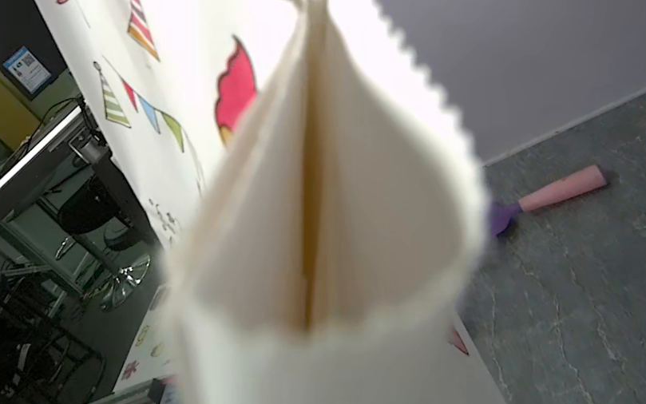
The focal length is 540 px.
If you measured from the camera, would the surface at (160, 398) or the surface at (490, 79) be closer? The surface at (490, 79).
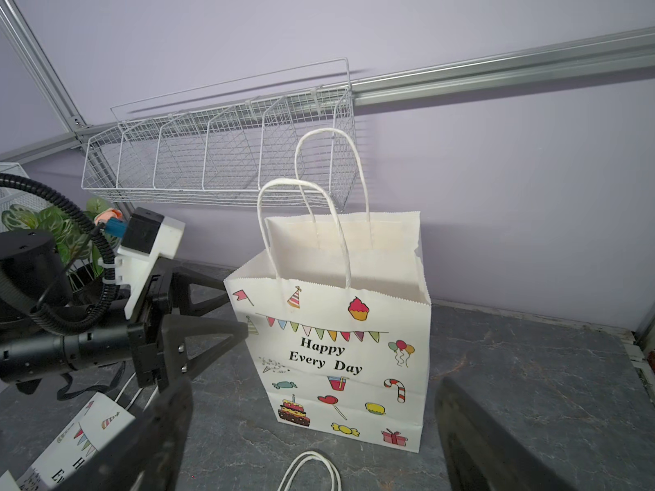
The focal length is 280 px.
If you measured from the camera, would the surface at (539, 78) or the surface at (163, 370) be closer? The surface at (163, 370).
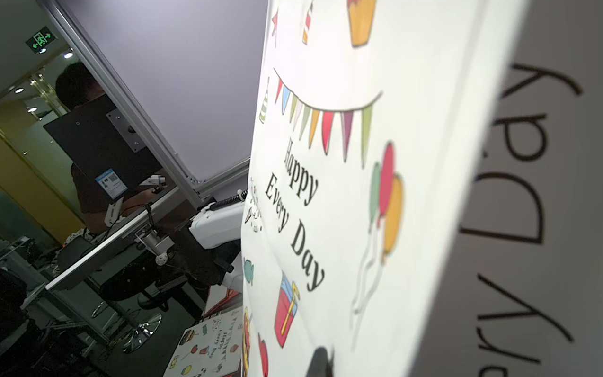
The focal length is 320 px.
If you measured from the camera, would the surface at (136, 136) or the surface at (426, 363) be closer? The surface at (426, 363).
